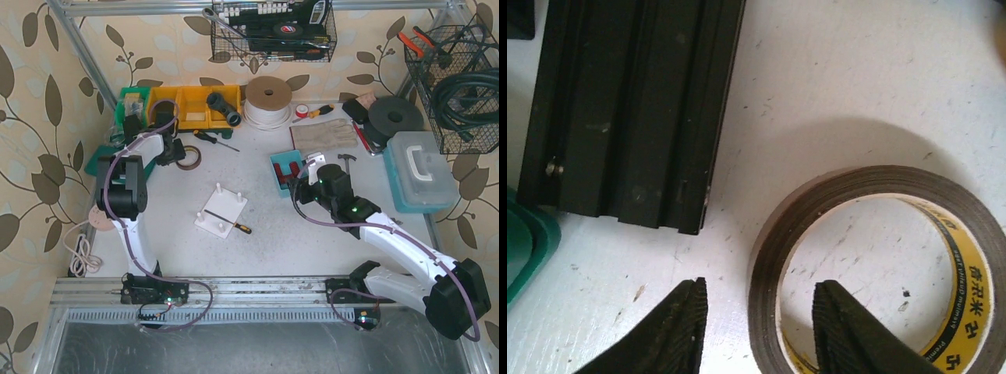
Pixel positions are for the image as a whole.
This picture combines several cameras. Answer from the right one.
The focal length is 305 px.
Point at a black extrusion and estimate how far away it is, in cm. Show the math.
Position in the image: (632, 109)
Opposite edges: (536, 84), (722, 118)
Apparent size = √((722 - 536)² + (118 - 84)²) = 189 px
Real size ≈ 6.2 cm
Distance from the camera = focal length × real size / apparent size = 305 × 6.2 / 189 = 10.0 cm
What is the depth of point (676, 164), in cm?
10.4
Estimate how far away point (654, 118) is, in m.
0.101
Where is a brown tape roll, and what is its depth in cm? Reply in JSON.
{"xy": [873, 266], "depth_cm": 12.8}
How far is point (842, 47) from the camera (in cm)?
12.2
